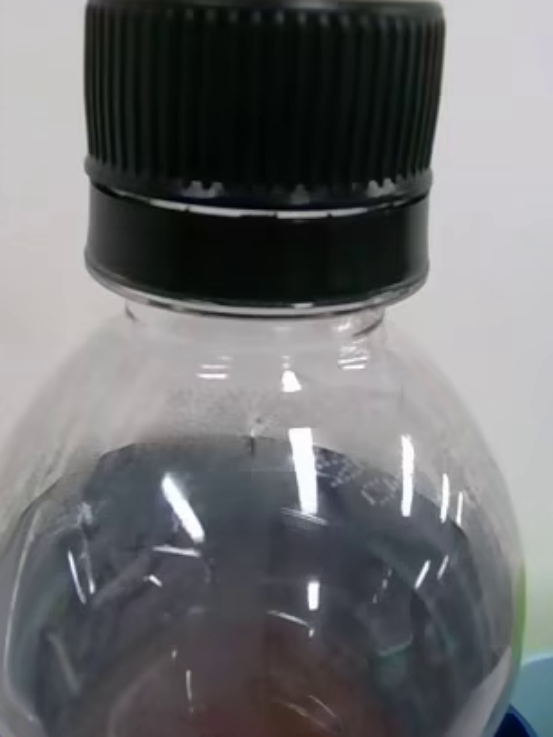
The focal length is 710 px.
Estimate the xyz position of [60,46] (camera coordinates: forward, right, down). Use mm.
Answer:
(235, -69, -102)

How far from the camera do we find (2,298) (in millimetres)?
250

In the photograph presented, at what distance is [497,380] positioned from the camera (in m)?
0.34

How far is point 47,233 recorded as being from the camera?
0.25 metres

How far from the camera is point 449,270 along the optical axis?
1.032 feet

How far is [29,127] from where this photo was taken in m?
0.24

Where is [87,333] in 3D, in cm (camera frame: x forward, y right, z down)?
(26.6, -7.1, -1.3)

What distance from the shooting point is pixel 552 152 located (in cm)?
31.5

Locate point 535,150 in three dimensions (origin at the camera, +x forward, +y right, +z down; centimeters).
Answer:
(31.2, 10.8, -9.0)

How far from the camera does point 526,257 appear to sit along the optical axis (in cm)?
32.8

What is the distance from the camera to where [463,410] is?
1.092 feet

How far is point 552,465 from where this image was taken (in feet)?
1.23
